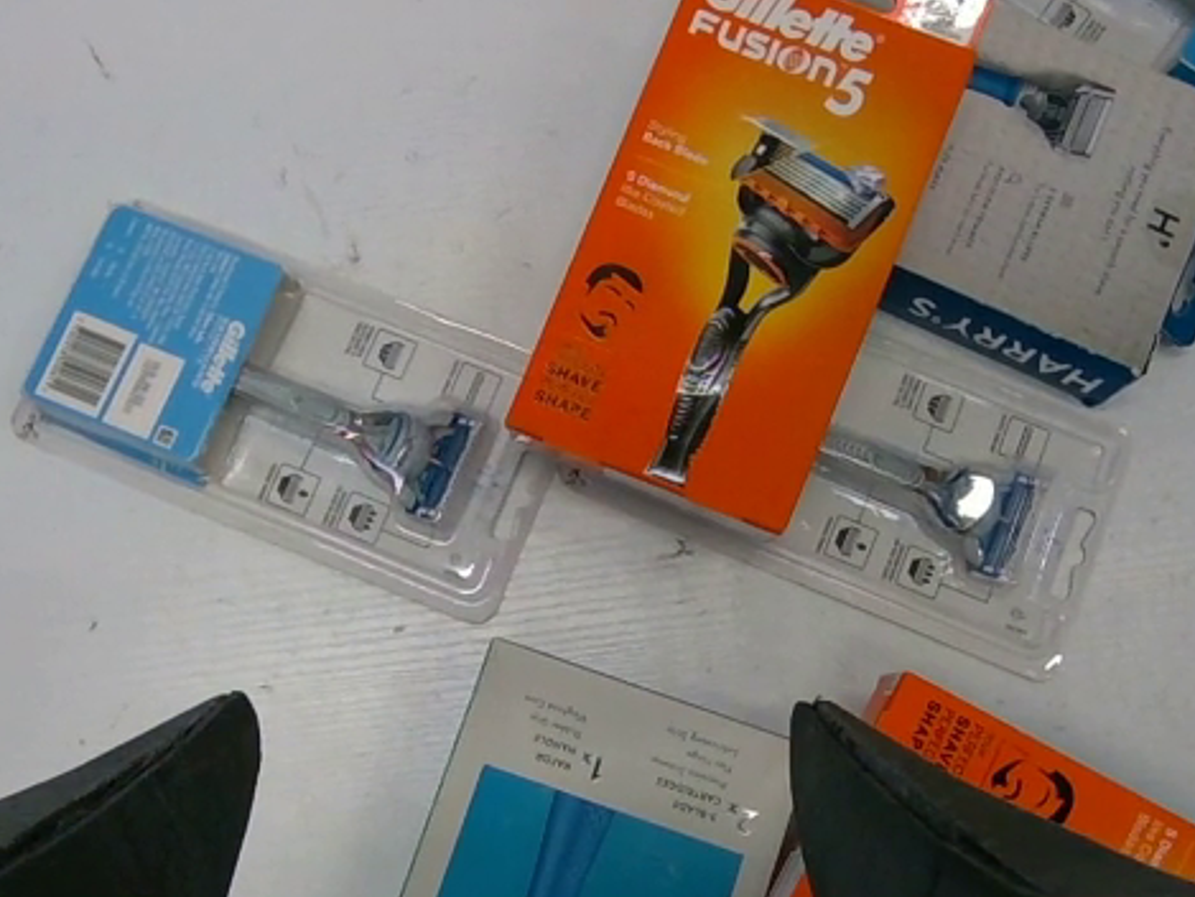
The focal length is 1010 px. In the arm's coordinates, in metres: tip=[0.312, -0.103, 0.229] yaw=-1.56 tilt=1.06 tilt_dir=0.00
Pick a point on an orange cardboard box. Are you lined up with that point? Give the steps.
Orange cardboard box: at (926, 717)
Spot straight below the gripper: (543, 748)
Error right in the picture ~ 0.117 m
Error up in the picture ~ 0.009 m
Picture right, in the arm's axes = (cos(yaw), sin(yaw)) = (cos(-1.56), sin(-1.56)) = (0.011, -1.000)
Picture up, in the arm's axes = (-sin(yaw), cos(yaw)) = (1.000, 0.011)
Move = error right * picture right + error up * picture up = 0.117 * (0.011, -1.000) + 0.009 * (1.000, 0.011) = (0.010, -0.117) m
New position = tip + move = (0.312, -0.103) + (0.010, -0.117) = (0.322, -0.220) m
Distance to move = sqrt(0.010**2 + (-0.117)**2) = 0.117 m
Lined up (within 0.02 m)? 0.117 >= 0.02, so no
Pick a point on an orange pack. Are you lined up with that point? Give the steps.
Orange pack: at (783, 141)
Spot straight below the gripper: (543, 748)
Error right in the picture ~ 0.079 m
Error up in the picture ~ 0.198 m
Picture right, in the arm's axes = (cos(yaw), sin(yaw)) = (cos(-1.56), sin(-1.56)) = (0.011, -1.000)
Picture up, in the arm's axes = (-sin(yaw), cos(yaw)) = (1.000, 0.011)
Move = error right * picture right + error up * picture up = 0.079 * (0.011, -1.000) + 0.198 * (1.000, 0.011) = (0.199, -0.077) m
New position = tip + move = (0.312, -0.103) + (0.199, -0.077) = (0.511, -0.180) m
Distance to move = sqrt(0.199**2 + (-0.077)**2) = 0.213 m
Lined up (within 0.02 m)? 0.213 >= 0.02, so no
